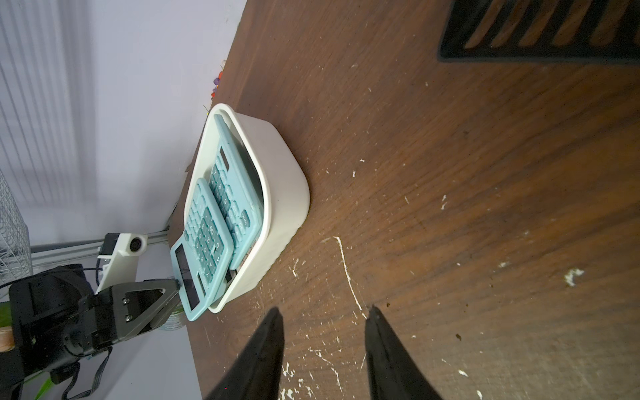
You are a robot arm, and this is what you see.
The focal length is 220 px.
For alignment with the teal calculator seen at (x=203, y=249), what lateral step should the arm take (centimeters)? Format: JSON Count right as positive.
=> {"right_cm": -15.4}
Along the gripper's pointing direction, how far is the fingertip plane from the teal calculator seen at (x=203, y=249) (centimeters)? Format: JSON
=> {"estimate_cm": 16.5}
